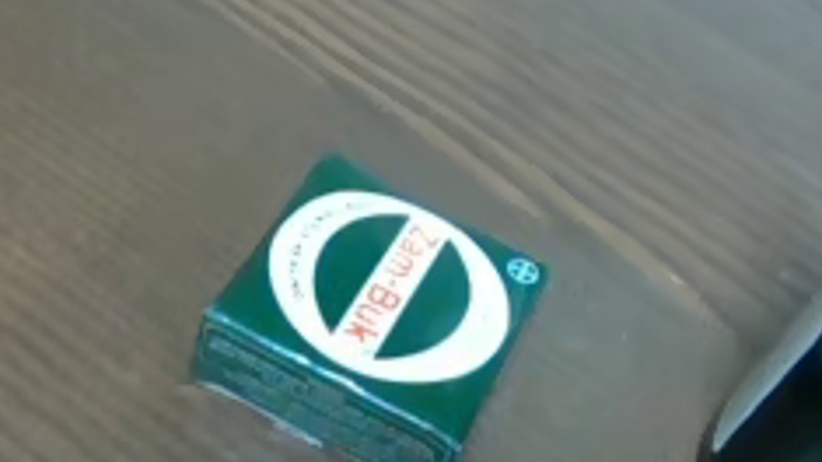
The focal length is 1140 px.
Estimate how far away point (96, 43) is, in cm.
32.0
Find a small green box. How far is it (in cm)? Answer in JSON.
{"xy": [376, 306], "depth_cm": 25.2}
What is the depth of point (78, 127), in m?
0.298
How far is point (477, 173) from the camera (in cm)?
33.0
